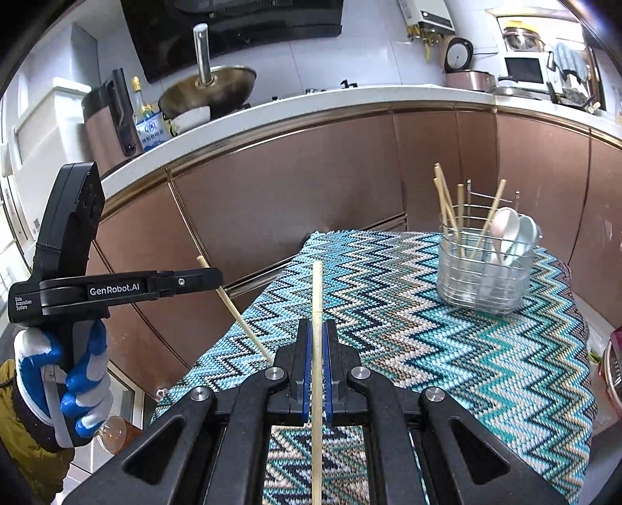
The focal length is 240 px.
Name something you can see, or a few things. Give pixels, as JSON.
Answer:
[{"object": "wire basket", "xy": [481, 272]}]

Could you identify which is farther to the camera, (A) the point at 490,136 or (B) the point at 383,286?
(A) the point at 490,136

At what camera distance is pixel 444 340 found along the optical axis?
0.907 ft

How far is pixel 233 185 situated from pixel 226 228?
10.0 centimetres

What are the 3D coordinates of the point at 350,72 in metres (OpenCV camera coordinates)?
(0.168, -0.945, 0.890)

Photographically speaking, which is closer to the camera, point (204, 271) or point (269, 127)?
point (204, 271)

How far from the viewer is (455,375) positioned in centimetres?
23.1

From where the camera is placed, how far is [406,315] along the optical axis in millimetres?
331

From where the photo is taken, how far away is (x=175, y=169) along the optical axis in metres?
0.41

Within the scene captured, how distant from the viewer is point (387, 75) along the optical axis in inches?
37.17

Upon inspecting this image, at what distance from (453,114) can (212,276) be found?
82.9 centimetres

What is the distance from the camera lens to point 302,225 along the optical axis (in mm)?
582

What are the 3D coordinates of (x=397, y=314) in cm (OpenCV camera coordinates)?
(12.0, 7.3, 33.7)

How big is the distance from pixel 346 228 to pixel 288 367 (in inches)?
22.56

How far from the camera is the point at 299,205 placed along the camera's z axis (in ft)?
1.82

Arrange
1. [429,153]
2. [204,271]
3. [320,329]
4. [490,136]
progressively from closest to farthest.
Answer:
[320,329] < [204,271] < [429,153] < [490,136]

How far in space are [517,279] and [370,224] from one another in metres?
0.46

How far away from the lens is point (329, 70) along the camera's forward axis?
0.86 meters
